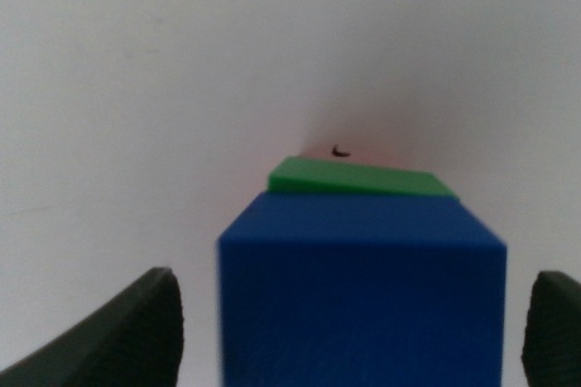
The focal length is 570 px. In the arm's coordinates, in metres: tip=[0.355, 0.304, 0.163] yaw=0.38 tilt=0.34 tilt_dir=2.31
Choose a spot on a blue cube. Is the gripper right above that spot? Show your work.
Blue cube: pixel (363, 300)
Where the gripper would land: (354, 307)
Error right in the image ≈ 0.001 m
Error up in the image ≈ 0.001 m
Image right, in the arm's axes = (cos(yaw), sin(yaw)) = (cos(0.38), sin(0.38)) = (0.929, 0.371)
Image up, in the arm's axes = (-sin(yaw), cos(yaw)) = (-0.371, 0.929)
Move = error right · image right + error up · image up = 0.001 · (0.929, 0.371) + 0.001 · (-0.371, 0.929) = (0.001, 0.001) m
New position = tip + move = (0.355, 0.304) + (0.001, 0.001) = (0.356, 0.305) m
Length of the move = √(0.001² + 0.001²) = 0.001 m
Lined up (within 0.02 m)? 0.001 < 0.02, so yes
